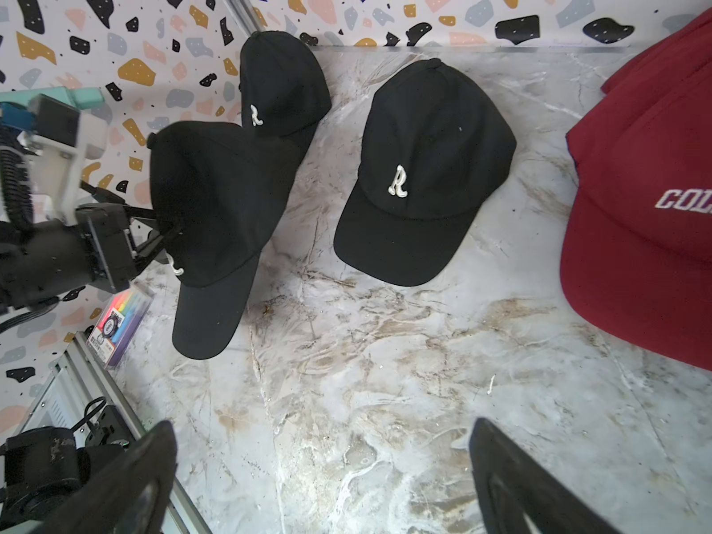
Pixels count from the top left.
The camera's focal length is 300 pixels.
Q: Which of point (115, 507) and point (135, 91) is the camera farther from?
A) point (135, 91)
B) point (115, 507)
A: A
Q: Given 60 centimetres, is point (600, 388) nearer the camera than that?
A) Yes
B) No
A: A
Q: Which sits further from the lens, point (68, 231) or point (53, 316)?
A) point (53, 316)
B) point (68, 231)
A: A
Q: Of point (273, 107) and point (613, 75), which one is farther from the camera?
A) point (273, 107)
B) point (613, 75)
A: A
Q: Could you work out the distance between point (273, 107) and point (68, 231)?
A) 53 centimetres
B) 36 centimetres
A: B
